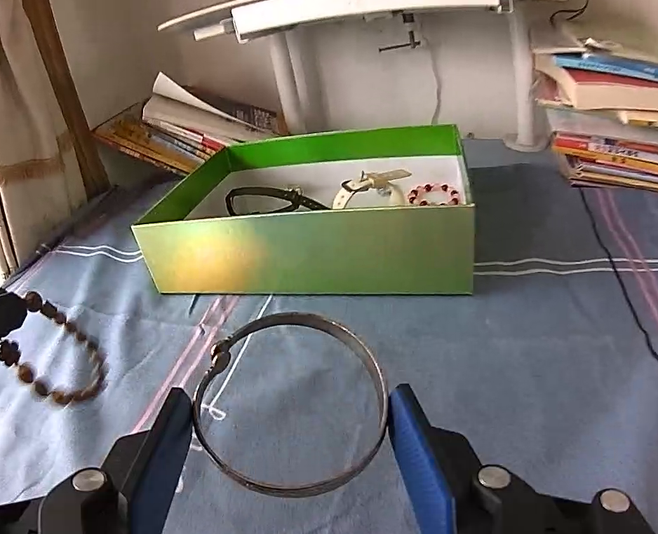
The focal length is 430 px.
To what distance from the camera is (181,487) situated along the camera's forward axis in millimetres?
208

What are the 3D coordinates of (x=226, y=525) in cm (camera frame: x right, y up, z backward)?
(-5.0, -13.1, -18.6)

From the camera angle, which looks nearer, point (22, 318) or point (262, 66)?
point (22, 318)

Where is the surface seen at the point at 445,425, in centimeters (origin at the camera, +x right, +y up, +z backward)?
(6.6, -8.6, -22.2)

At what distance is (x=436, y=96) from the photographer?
2.051 feet

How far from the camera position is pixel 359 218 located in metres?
0.294

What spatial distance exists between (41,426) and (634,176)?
0.611 m

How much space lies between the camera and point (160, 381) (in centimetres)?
28.4

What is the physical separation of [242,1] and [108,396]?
1.215 feet

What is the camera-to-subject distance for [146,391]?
0.277 meters

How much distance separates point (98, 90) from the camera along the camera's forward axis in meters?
0.608

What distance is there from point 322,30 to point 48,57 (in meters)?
0.420

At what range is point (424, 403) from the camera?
23.8cm

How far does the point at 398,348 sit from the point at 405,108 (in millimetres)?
486

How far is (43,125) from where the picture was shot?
1.562ft

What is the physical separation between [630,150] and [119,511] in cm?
51.1

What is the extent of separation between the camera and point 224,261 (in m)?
0.340

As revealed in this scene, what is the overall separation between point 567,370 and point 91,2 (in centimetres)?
82.5

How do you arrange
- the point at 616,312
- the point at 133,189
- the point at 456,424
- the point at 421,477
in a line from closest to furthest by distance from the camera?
the point at 421,477
the point at 456,424
the point at 616,312
the point at 133,189

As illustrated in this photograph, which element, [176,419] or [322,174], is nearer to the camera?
[176,419]

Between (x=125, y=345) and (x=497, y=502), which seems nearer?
(x=497, y=502)

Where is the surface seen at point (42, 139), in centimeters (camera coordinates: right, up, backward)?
(-39.0, 18.3, -48.2)

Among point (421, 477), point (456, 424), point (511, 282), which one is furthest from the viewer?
point (511, 282)
